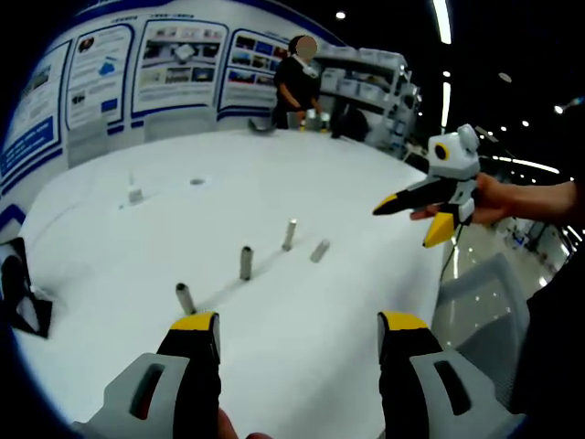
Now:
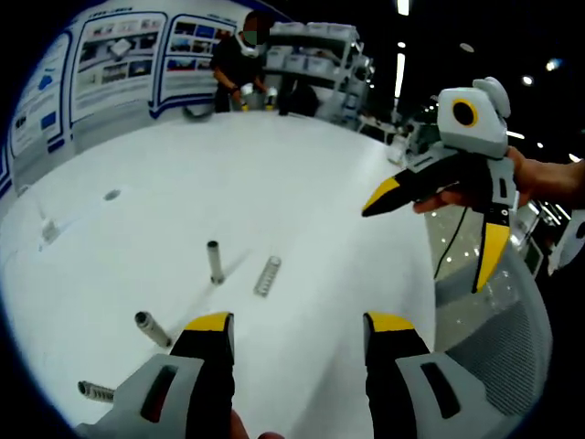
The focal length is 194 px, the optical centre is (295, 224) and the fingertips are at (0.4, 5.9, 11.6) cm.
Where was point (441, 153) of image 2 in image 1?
[430, 179]
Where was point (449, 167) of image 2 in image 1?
[432, 188]
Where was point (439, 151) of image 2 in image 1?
[428, 178]
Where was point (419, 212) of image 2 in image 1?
[413, 219]
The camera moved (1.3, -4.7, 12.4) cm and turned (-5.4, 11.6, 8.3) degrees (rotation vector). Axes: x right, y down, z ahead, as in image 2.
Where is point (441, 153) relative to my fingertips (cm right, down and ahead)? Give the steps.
In image 1: (430, 179)
Lens distortion: too large to triangulate
Depth by eye: about 15.0 cm
Right of the camera: about 15.2 cm
Down from the camera: about -7.4 cm
Offset = (right, down, depth) - fingertips = (15.2, -7.4, 15.0) - (0.4, 5.9, 11.6) = (14.8, -13.3, 3.4) cm
Between the fingers? no
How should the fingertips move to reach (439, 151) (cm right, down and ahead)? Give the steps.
In image 1: (428, 178)
Lens distortion: too large to triangulate
Depth by eye: about 15.4 cm
Right of the camera: about 15.2 cm
Down from the camera: about -7.7 cm
Offset = (right, down, depth) - fingertips = (15.2, -7.7, 15.4) - (0.4, 5.9, 11.6) = (14.8, -13.6, 3.8) cm
Between the fingers? no
